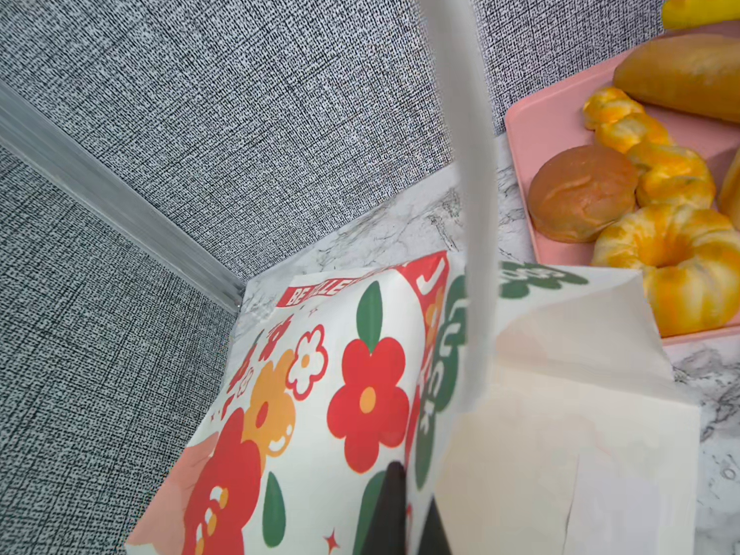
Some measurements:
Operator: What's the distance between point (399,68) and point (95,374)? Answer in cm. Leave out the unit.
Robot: 51.4
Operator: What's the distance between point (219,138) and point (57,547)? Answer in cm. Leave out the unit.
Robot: 45.1
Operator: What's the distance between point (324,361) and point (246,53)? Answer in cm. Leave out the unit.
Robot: 43.8
